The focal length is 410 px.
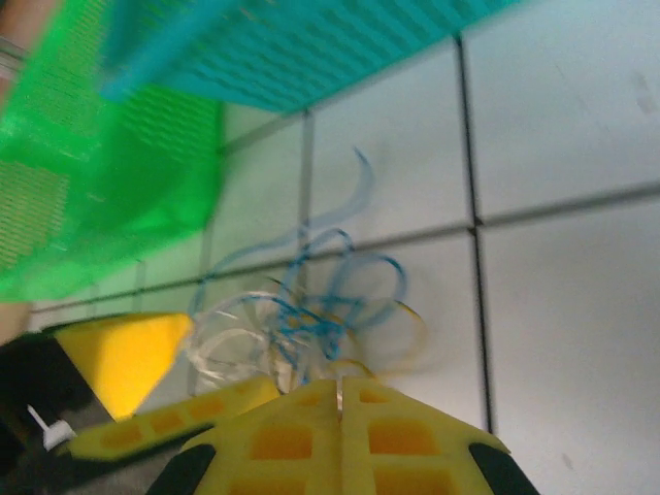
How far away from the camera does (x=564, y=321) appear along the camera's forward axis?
0.467 feet

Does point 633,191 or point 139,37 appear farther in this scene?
point 139,37

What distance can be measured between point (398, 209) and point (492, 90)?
6.7cm

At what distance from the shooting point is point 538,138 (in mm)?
162

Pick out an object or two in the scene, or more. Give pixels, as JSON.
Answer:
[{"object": "cables", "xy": [309, 315]}]

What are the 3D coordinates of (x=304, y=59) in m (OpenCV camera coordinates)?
(-0.012, -0.094, 0.198)

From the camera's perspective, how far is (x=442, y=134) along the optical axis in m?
0.191

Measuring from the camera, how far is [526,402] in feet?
0.473

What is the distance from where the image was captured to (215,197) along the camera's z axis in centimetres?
30.0

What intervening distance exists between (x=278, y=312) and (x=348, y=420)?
167 millimetres

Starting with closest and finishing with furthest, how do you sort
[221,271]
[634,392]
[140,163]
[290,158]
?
[634,392] < [140,163] < [290,158] < [221,271]

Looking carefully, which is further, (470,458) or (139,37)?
(139,37)

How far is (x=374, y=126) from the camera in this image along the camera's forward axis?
220mm

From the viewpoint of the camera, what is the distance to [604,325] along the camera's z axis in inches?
5.28

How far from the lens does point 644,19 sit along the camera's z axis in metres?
0.147

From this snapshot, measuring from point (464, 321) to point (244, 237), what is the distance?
0.525 feet

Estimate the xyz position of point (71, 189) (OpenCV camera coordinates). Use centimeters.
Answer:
(-32.9, -8.0, 51.5)

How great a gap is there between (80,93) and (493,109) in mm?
451
